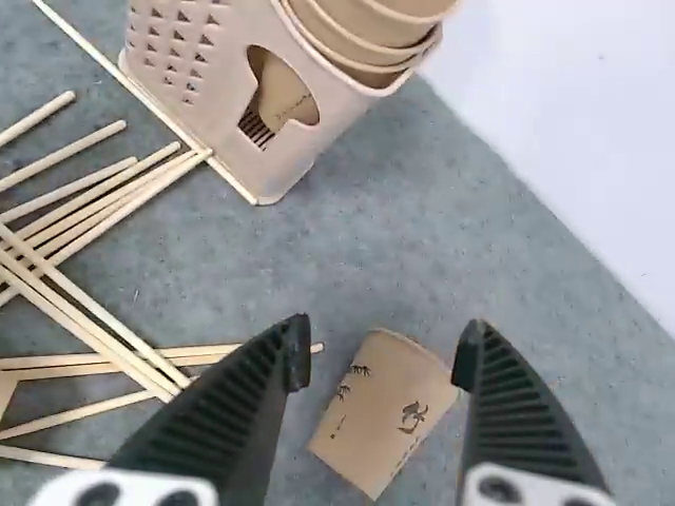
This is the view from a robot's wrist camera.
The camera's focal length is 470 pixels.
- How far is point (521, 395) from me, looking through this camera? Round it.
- About 0.10m.
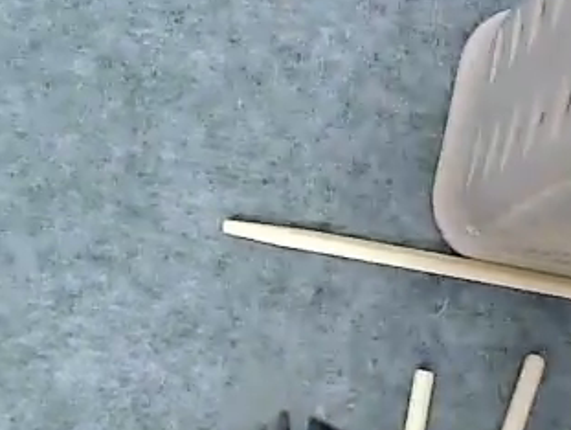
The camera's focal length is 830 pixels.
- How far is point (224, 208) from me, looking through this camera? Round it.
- About 0.24m.
